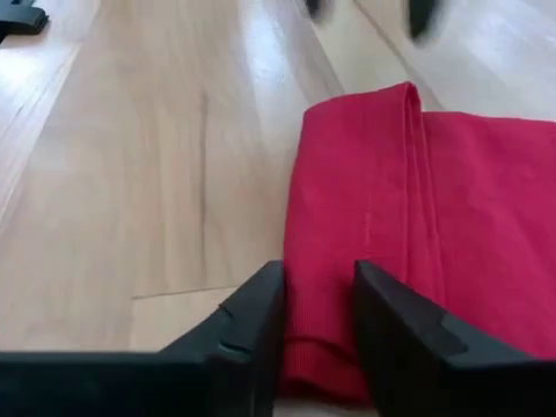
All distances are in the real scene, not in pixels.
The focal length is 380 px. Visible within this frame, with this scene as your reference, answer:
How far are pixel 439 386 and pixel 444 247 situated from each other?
0.204ft

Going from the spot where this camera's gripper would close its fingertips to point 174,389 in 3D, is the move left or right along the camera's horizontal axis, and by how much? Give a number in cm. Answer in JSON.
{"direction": "left", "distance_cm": 2.2}

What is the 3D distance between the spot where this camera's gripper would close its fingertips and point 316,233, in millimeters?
12

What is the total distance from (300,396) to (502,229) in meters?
0.081

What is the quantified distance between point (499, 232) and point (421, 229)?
0.087ft

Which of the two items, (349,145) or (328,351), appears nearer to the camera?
(328,351)

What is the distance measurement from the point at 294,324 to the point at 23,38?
0.212 meters

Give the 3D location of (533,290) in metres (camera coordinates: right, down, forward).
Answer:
(0.073, 0.023, 0.106)

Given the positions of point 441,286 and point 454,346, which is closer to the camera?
point 454,346

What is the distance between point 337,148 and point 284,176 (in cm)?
2.2

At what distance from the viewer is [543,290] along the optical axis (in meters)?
0.106

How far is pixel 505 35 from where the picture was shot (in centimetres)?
22.4

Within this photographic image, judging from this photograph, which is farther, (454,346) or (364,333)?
(364,333)

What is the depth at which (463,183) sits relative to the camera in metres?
0.129

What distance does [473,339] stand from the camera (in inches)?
2.49

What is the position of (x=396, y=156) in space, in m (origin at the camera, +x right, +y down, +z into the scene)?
(0.041, -0.018, 0.131)

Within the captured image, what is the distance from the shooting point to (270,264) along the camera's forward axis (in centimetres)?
10.1

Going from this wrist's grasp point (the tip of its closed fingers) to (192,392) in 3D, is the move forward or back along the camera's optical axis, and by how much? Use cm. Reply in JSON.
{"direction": "back", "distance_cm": 7.3}

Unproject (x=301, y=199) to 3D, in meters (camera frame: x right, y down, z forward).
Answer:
(0.008, -0.003, 0.120)

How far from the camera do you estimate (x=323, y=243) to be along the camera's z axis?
0.356 ft

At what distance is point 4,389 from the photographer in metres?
0.036

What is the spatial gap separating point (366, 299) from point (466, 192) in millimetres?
62

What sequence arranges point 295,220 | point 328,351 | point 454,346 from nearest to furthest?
point 454,346 < point 328,351 < point 295,220

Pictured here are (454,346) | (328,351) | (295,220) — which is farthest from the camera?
(295,220)

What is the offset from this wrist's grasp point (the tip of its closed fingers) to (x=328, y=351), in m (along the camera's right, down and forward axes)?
(0.000, 0.015, -0.019)

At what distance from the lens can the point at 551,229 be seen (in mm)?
121

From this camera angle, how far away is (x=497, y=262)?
110mm
